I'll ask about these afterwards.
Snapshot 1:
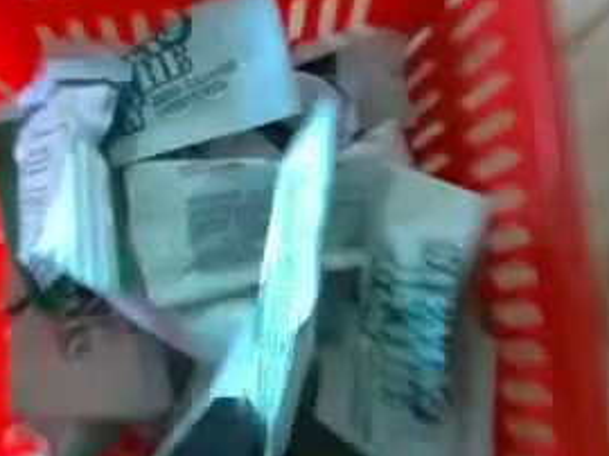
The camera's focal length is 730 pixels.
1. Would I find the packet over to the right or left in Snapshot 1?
left
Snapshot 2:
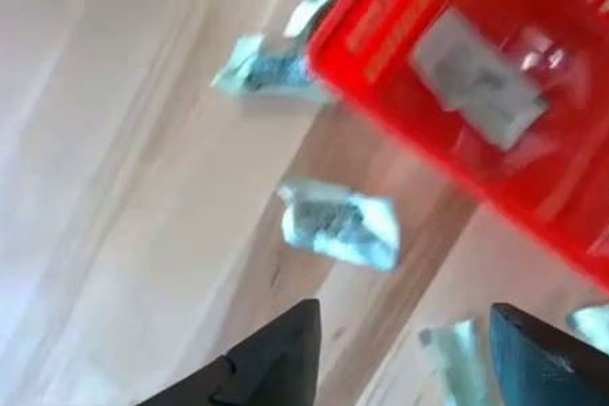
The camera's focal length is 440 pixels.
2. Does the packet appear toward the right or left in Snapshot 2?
right
